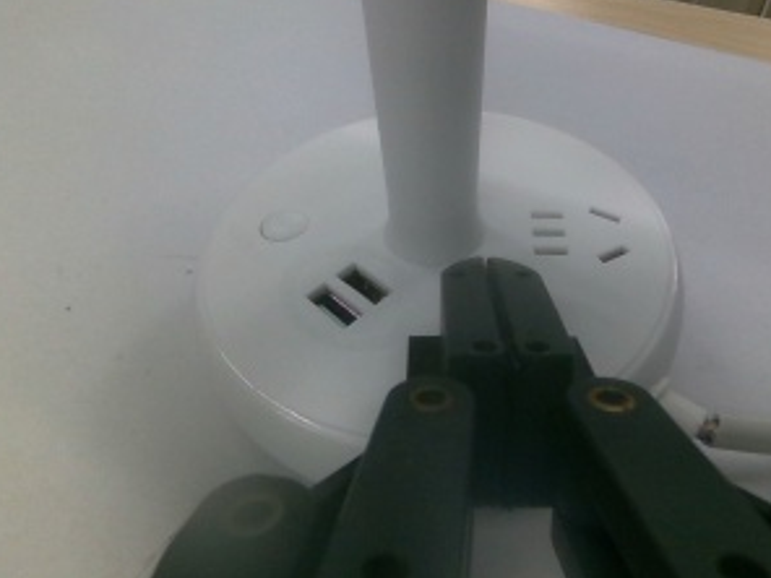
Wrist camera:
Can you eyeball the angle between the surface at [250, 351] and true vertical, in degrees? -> 88
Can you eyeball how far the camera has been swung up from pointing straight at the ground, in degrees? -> 42
